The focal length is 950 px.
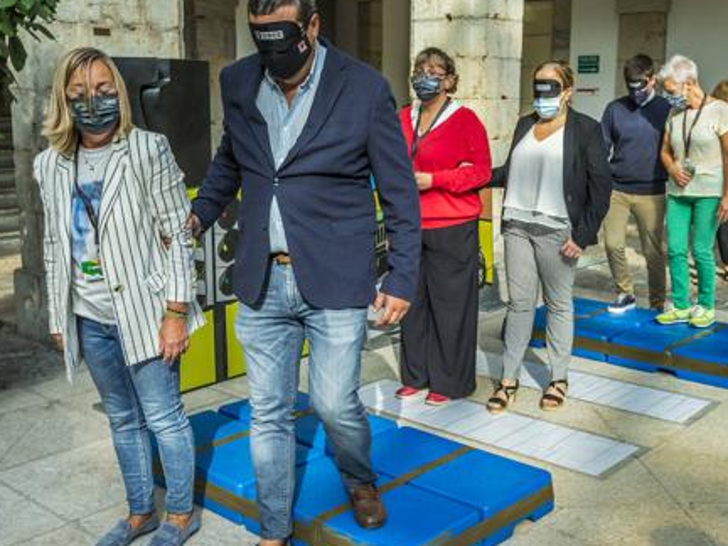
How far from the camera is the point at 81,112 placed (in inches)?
125

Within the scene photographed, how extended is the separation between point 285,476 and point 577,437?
199 centimetres

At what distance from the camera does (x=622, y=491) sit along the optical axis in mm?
4083

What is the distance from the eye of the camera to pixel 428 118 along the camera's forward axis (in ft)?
16.4

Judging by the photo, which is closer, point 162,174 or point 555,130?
point 162,174

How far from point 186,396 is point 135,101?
5.39 ft

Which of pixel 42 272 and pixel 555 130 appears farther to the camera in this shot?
pixel 42 272

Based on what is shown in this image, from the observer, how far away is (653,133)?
21.2 ft

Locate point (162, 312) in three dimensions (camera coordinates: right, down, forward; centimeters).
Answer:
(-69, 14, 328)

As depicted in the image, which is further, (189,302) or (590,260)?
(590,260)

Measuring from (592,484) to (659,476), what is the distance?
34cm

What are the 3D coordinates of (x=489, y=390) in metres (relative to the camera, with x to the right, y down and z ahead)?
(0.73, 0.68, 5.51)

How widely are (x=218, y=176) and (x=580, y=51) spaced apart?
10.2 metres

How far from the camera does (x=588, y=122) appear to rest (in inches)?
195

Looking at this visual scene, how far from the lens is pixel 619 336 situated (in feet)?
19.9

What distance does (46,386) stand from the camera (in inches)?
218

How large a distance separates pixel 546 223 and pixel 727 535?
1831 millimetres

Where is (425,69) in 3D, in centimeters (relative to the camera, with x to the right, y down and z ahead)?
(31, -104, 486)

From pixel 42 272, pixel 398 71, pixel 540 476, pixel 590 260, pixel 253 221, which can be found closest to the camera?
pixel 253 221

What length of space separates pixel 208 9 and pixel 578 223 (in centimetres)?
821

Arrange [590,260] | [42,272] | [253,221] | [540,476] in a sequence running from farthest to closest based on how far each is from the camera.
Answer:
[590,260]
[42,272]
[540,476]
[253,221]

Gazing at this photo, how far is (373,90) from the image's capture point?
304cm

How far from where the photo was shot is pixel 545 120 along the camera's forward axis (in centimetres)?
499
